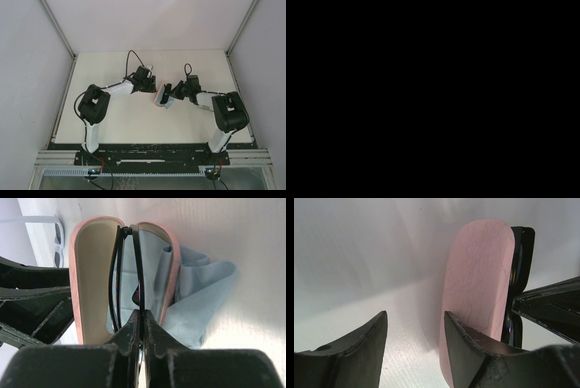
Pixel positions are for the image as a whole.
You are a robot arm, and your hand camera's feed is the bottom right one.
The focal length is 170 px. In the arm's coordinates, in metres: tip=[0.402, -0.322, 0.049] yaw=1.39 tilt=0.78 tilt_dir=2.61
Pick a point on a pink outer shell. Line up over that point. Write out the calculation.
Pink outer shell: pixel (479, 274)
Spot straight below the gripper: (405, 306)
Offset right in the image ≈ 0.037 m
Offset up in the image ≈ 0.035 m
Image right, in the arm's axes = (cos(yaw), sin(yaw)) = (cos(1.39), sin(1.39)) = (0.180, 0.984)
Image up, in the arm's axes = (-sin(yaw), cos(yaw)) = (-0.984, 0.180)
Move = offset right × image right + offset up × image up = 0.037 × (0.180, 0.984) + 0.035 × (-0.984, 0.180) = (-0.028, 0.043) m
New position = tip + move = (0.402, -0.322) + (-0.028, 0.043) = (0.374, -0.279) m
Length of the move = √((-0.028)² + 0.043²) = 0.051 m
Already lined up (within 0.02 m)? 0.051 ≥ 0.02, so no
